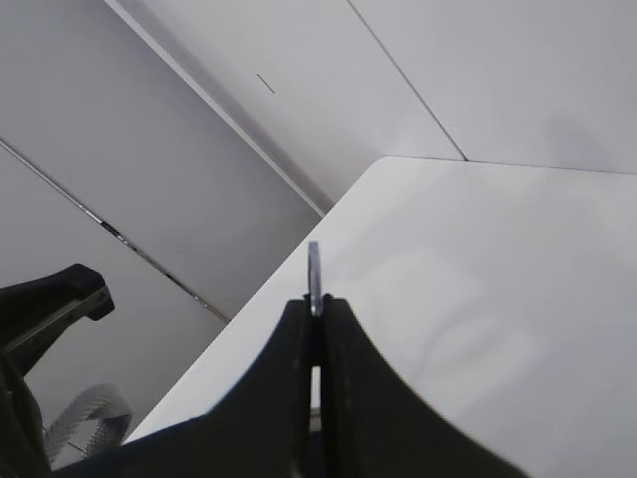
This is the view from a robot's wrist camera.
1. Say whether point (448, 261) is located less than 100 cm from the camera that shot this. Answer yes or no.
Yes.
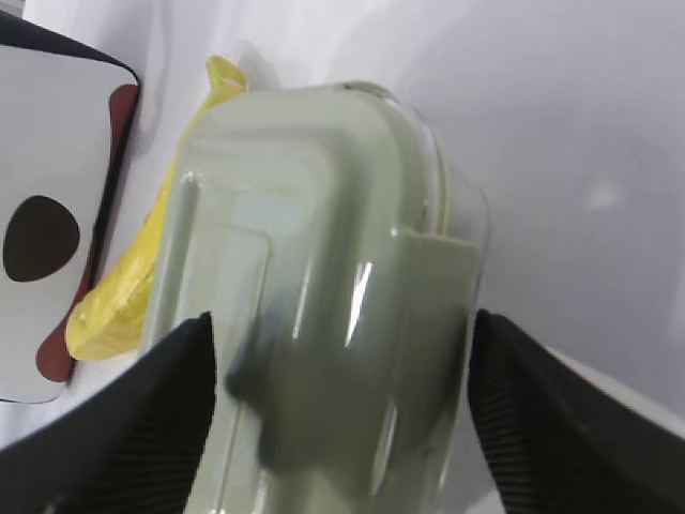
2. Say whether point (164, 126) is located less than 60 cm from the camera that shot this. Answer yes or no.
Yes.
